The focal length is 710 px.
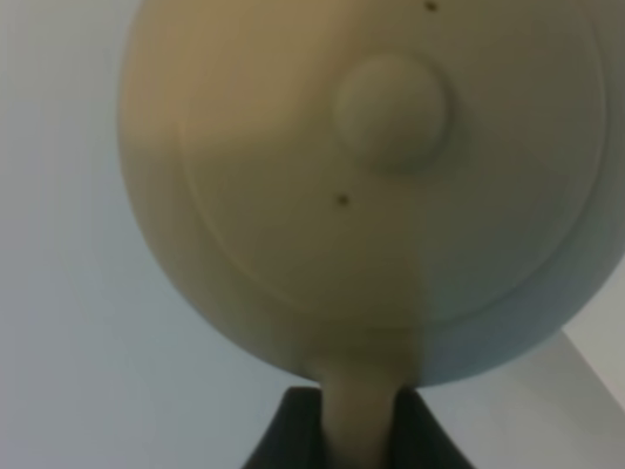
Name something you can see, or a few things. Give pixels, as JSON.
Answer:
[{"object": "brown teapot", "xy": [391, 161]}]

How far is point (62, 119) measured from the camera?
0.955 feet

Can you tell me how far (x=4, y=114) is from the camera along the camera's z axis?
0.285 m

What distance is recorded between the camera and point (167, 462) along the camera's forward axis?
1.084 feet

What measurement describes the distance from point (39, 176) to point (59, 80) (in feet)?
0.129

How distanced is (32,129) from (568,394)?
28.8 centimetres

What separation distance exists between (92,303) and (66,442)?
0.067m

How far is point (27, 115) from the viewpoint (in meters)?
0.287

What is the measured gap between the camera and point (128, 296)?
312 millimetres

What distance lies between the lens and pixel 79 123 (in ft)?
0.963

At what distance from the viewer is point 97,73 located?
0.965 feet

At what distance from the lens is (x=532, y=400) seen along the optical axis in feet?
1.223

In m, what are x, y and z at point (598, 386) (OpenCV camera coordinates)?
(0.149, 0.079, 0.372)

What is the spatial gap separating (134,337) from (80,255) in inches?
1.70

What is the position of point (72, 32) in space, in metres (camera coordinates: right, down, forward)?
(-0.096, -0.081, 0.289)
